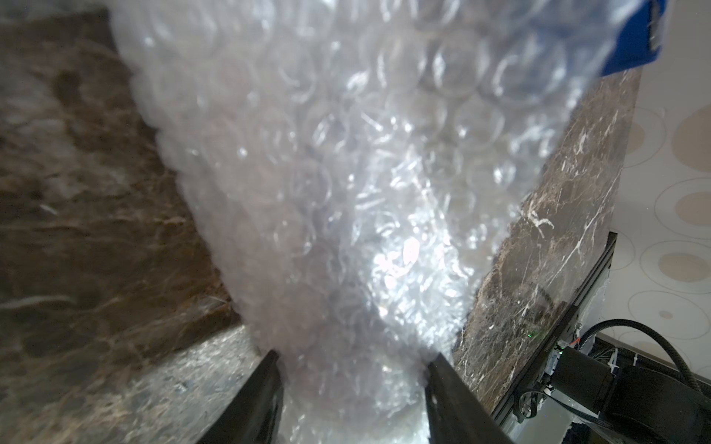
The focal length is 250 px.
<question>What's the distance to point <554, 204> from the camera position?
A: 6.2 inches
B: 11.1 inches
C: 19.9 inches</question>
<answer>B: 11.1 inches</answer>
<question>Please report the distance between the lens and point <588, 291>.
A: 18.1 inches
B: 28.7 inches</question>
<answer>A: 18.1 inches</answer>
<question>distance from point <202, 293> to point <241, 349>?
A: 2.7 inches
B: 1.8 inches
C: 1.2 inches</question>
<answer>C: 1.2 inches</answer>
<question>Depth to point <202, 293>, please.
A: 0.4 inches
B: 1.8 inches
C: 3.7 inches
D: 0.9 inches</question>
<answer>C: 3.7 inches</answer>
<question>Of point <241, 349> and point <479, 416>, which lies nearer to the camera?
A: point <241, 349>
B: point <479, 416></question>
<answer>B: point <479, 416></answer>
<question>Range to point <168, 236>?
A: 2.4 inches
B: 3.3 inches</question>
<answer>B: 3.3 inches</answer>
